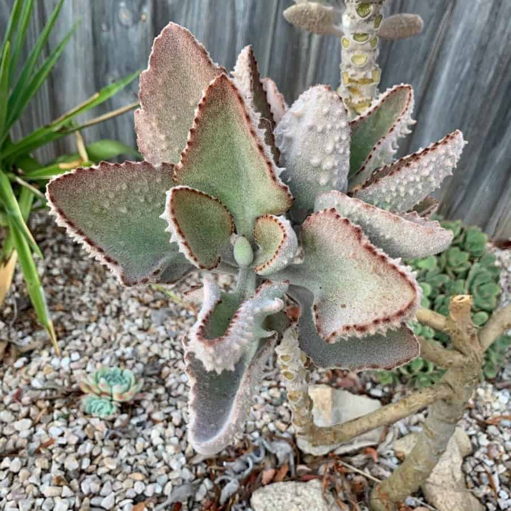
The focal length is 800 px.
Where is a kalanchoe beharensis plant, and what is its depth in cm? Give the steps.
Location: (262, 220)
Edge pixels: (135, 128), (418, 350)
Span in pixels = √((418 - 135)² + (350 - 128)²) = 360 px
True span ≈ 30.6 cm
Depth = focal length · true span / span in pixels = 800 · 30.6 / 360 = 68.0 cm
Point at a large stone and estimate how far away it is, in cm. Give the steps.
Location: (338, 414)
Edge pixels: (309, 394), (380, 436)
Span in pixels = √((380 - 309)² + (436 - 394)²) = 82 px
True span ≈ 14.2 cm
Depth = focal length · true span / span in pixels = 800 · 14.2 / 82 = 138.5 cm
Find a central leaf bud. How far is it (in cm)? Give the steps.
Location: (243, 251)
Edge pixels: (241, 236), (245, 266)
Span in pixels = √((245 - 241)² + (266 - 236)²) = 30 px
True span ≈ 2.7 cm
Depth = focal length · true span / span in pixels = 800 · 2.7 / 30 = 72.0 cm
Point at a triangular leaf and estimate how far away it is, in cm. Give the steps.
Location: (232, 158)
Edge pixels: (205, 91), (251, 238)
Span in pixels = √((251 - 205)² + (238 - 91)²) = 154 px
True span ≈ 12.8 cm
Depth = focal length · true span / span in pixels = 800 · 12.8 / 154 = 66.5 cm
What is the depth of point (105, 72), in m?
1.892
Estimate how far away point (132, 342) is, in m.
1.544
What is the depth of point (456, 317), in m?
0.975
